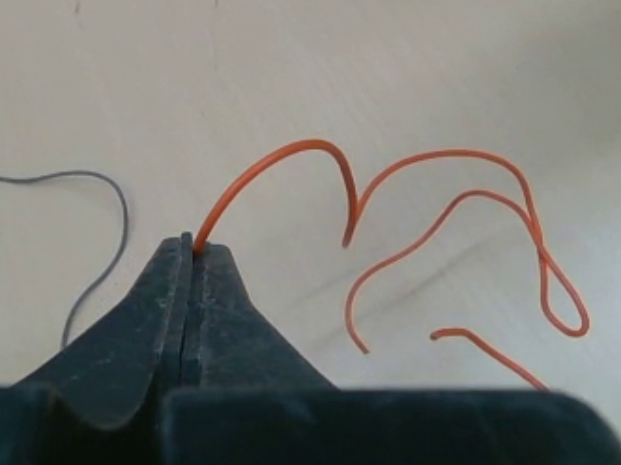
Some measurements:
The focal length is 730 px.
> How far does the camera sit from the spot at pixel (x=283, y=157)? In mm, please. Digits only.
329
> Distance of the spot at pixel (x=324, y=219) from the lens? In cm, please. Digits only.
31.6
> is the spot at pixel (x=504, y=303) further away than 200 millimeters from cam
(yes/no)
yes
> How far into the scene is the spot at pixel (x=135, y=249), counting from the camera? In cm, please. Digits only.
32.4
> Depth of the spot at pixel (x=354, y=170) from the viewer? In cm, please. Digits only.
32.1
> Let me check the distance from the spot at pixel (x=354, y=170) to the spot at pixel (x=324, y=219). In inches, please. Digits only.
1.0
